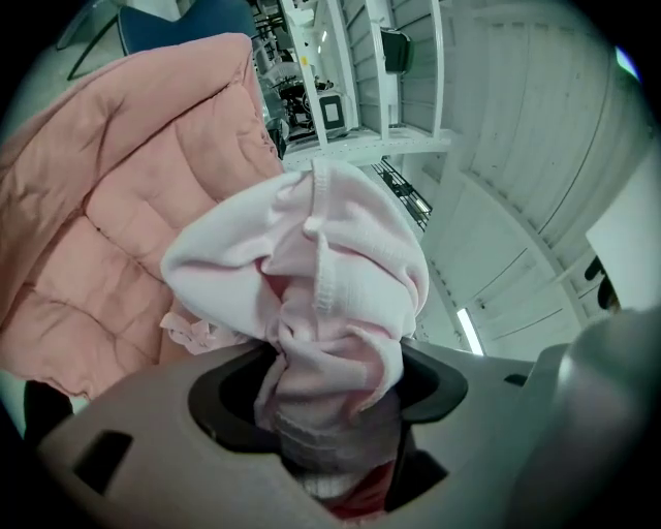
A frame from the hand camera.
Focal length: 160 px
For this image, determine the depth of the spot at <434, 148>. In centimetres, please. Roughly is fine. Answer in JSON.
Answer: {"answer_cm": 116}
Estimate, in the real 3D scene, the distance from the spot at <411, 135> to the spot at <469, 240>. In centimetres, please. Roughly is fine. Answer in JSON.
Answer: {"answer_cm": 170}
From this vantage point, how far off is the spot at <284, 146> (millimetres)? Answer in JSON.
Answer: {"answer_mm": 997}
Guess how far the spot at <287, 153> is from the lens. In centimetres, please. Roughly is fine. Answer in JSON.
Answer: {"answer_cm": 103}
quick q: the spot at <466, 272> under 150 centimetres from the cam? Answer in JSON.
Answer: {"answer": false}
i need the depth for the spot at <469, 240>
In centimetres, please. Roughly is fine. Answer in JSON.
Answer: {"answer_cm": 173}
